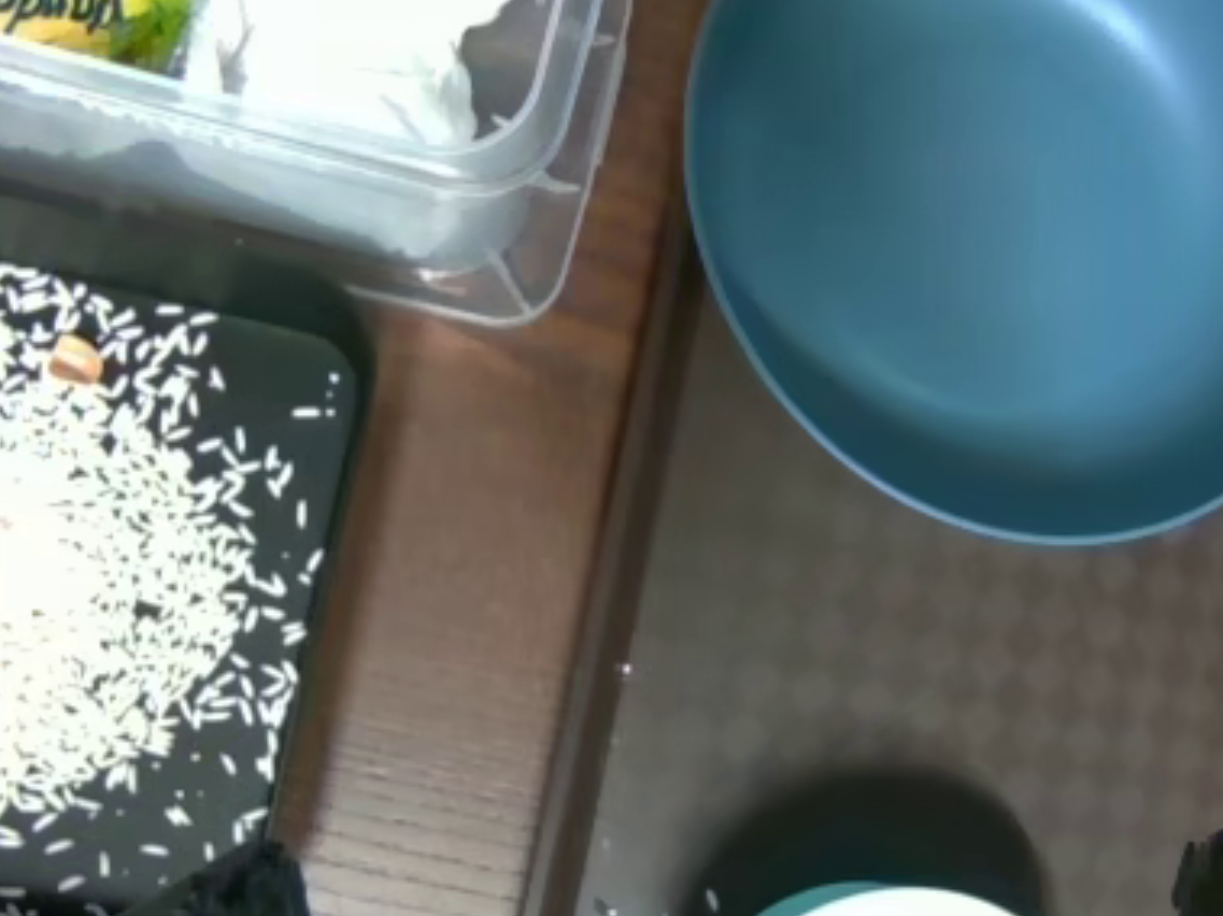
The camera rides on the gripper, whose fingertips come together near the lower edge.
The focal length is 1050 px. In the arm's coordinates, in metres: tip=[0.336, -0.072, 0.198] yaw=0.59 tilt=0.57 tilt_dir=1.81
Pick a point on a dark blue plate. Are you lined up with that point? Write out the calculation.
Dark blue plate: at (1034, 191)
Spot straight below the gripper: (572, 695)
Gap right in the picture ≈ 0.139 m
Gap up in the picture ≈ 0.157 m
Picture right, in the arm's axes = (cos(yaw), sin(yaw)) = (cos(0.59), sin(0.59)) = (0.831, 0.556)
Picture up, in the arm's axes = (-sin(yaw), cos(yaw)) = (-0.556, 0.831)
Move = gap right × picture right + gap up × picture up = 0.139 × (0.831, 0.556) + 0.157 × (-0.556, 0.831) = (0.028, 0.208) m
Goal = tip + move = (0.336, -0.072) + (0.028, 0.208) = (0.364, 0.136) m
Length of the move = √(0.028² + 0.208²) = 0.210 m
Lined up (within 0.02 m)? 0.210 ≥ 0.02, so no
